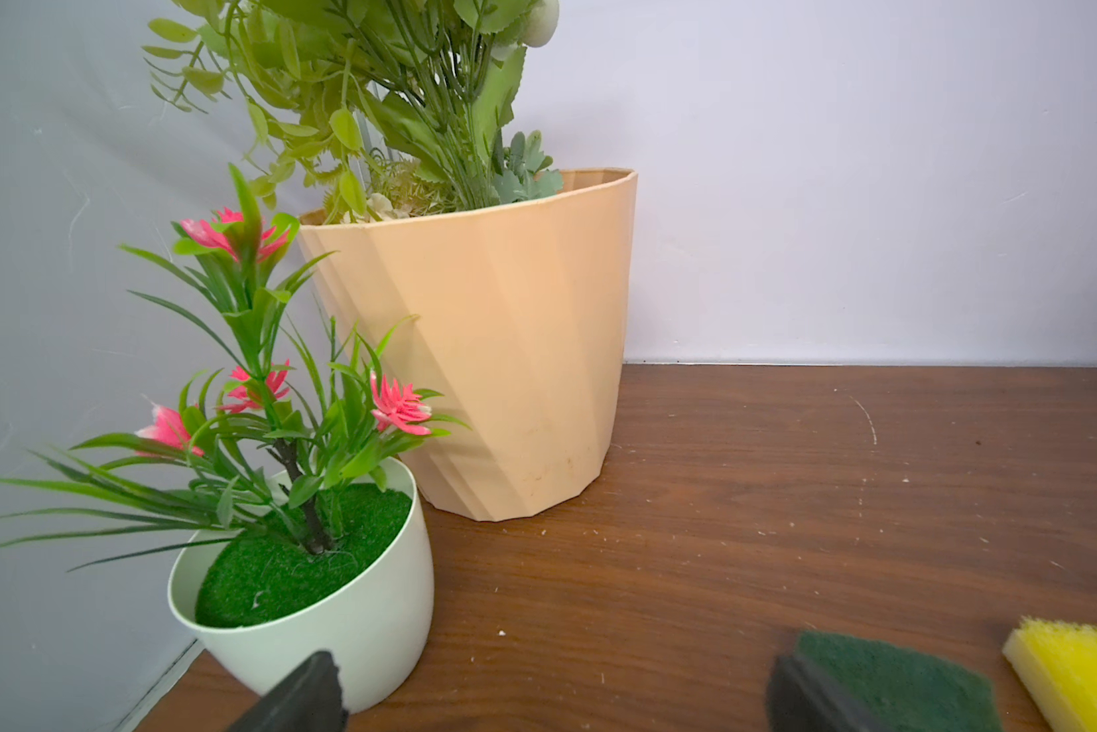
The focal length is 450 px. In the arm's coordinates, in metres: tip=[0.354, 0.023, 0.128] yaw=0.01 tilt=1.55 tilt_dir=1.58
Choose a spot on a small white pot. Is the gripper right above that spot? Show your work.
Small white pot: at (327, 622)
Where the gripper would land: below the picture
Error right in the picture ≈ -0.087 m
Error up in the picture ≈ 0.050 m
Picture right, in the arm's axes = (cos(yaw), sin(yaw)) = (cos(0.01), sin(0.01)) = (1.000, 0.010)
Picture up, in the arm's axes = (-sin(yaw), cos(yaw)) = (-0.010, 1.000)
Move = error right × picture right + error up × picture up = -0.087 × (1.000, 0.010) + 0.050 × (-0.010, 1.000) = (-0.087, 0.049) m
Target = tip + move = (0.354, 0.023) + (-0.087, 0.049) = (0.267, 0.072) m
Length of the move = √((-0.087)² + 0.049²) = 0.100 m
Lined up (within 0.02 m)? 0.100 ≥ 0.02, so no
